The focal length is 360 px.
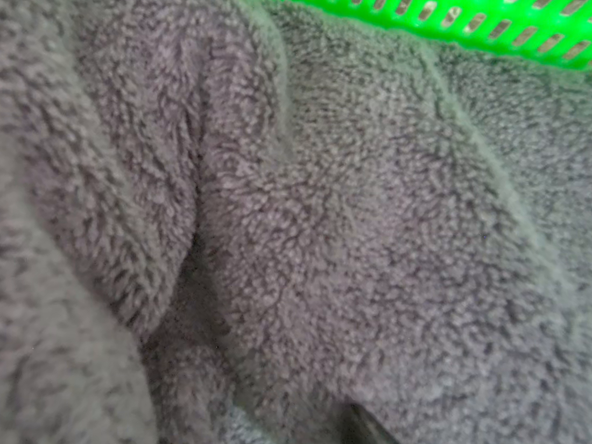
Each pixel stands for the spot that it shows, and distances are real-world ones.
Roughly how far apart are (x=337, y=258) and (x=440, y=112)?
0.045 m

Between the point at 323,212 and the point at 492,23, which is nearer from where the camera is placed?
the point at 323,212

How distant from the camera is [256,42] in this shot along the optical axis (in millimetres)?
84

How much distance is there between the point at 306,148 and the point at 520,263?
0.055 m

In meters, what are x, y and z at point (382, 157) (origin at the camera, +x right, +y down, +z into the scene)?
(0.020, -0.015, 0.099)

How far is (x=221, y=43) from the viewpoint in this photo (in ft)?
0.265

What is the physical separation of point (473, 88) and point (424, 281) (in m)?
0.058

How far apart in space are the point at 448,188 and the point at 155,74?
7.3 centimetres

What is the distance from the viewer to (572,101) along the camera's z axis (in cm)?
12.5

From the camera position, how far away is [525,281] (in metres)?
0.102

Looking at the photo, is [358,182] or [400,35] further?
[400,35]

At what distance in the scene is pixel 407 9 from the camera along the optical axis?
4.72 inches

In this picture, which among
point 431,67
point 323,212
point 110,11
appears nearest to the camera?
point 110,11

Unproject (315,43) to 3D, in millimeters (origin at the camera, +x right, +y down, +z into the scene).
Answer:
(4, -47, 107)

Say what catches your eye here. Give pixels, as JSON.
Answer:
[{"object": "towel", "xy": [254, 177]}]

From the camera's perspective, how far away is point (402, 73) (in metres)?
0.108

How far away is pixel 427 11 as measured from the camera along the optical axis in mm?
122

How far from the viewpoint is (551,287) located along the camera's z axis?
104 millimetres
